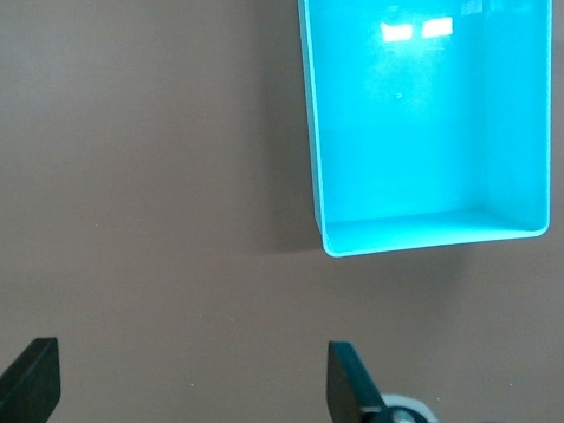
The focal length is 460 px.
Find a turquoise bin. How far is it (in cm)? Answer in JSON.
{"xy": [426, 20], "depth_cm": 54.2}
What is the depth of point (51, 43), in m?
0.554
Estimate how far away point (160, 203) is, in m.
0.585
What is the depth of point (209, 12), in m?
0.545
